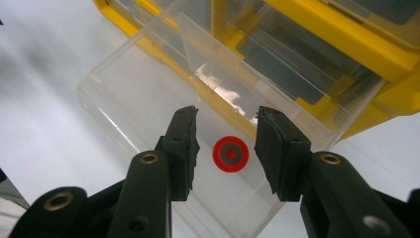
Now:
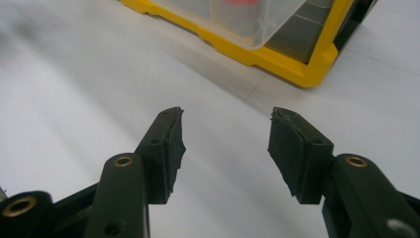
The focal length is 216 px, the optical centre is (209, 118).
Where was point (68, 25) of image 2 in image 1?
[78, 58]
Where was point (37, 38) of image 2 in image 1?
[49, 71]
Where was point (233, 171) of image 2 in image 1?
[215, 227]
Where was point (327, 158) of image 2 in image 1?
on the gripper
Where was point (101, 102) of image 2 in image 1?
[114, 153]
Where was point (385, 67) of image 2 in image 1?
[345, 147]
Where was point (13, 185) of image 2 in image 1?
hidden
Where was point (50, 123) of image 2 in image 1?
[72, 169]
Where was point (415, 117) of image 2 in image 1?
hidden
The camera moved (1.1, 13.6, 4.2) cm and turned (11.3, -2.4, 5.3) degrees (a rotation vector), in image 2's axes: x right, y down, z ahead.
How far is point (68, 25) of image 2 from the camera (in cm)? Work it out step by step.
Match in image 1: (78, 58)
Lens distortion: small
Without the rotation = (78, 58) rotated by (-11.3, 2.4, -5.3) degrees = (91, 114)
Disparity in y = 114 - 25 = 89 px
Pixels from centre = 114 - 118 = -4 px
Depth = (focal length × move down - pixels from centre × move ahead) / disparity = (216 × 13.6 - (-4) × 4.2) / 89 = (2937.6 - (-16.8)) / 89 = 2954.4 / 89 = 33.2 cm
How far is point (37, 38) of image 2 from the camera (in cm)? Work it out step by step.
Match in image 1: (49, 71)
Lens distortion: small
Without the rotation = (49, 71) rotated by (-11.3, 2.4, -5.3) degrees = (63, 129)
Disparity in y = 129 - 38 = 91 px
Pixels from centre = 129 - 118 = 11 px
Depth = (focal length × move down - pixels from centre × move ahead) / disparity = (216 × 13.6 - 11 × 4.2) / 91 = (2937.6 - 46.2) / 91 = 2891.4 / 91 = 31.8 cm
